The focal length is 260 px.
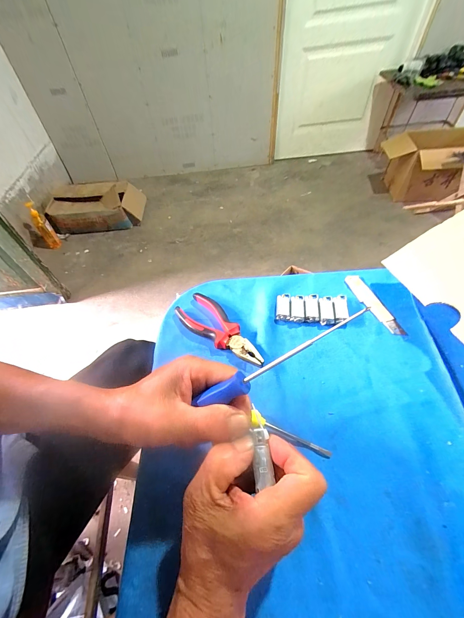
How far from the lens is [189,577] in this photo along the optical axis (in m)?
0.164

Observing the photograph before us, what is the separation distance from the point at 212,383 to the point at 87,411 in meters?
0.116

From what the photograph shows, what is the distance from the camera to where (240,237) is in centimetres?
157.3

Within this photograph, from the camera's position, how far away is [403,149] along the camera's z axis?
5.150 feet

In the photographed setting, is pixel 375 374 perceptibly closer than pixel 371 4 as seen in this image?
Yes

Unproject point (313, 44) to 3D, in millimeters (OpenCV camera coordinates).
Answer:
(444, -1461, 1573)

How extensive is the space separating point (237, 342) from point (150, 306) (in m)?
0.964

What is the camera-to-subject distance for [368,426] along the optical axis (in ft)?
0.945

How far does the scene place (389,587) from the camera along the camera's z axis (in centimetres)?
20.8

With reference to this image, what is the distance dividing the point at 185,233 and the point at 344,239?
3.014 ft

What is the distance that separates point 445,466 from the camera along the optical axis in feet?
0.851

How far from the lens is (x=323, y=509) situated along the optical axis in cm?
24.2

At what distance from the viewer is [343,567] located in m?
0.215

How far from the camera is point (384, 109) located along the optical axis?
178.9 cm

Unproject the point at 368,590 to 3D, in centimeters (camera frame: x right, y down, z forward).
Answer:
(11.6, 24.1, 20.6)

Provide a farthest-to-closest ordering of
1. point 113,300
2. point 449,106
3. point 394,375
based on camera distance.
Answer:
point 449,106 → point 113,300 → point 394,375

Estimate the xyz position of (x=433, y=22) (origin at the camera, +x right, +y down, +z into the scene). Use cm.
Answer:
(106.5, -151.7, 155.9)

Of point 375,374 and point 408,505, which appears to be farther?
point 375,374

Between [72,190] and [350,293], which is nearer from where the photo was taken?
[350,293]

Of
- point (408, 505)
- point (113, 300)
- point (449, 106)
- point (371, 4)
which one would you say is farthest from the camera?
point (449, 106)

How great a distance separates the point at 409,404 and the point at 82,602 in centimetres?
91.2

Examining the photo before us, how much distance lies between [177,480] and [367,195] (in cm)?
187.9

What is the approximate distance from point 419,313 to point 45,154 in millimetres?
2416
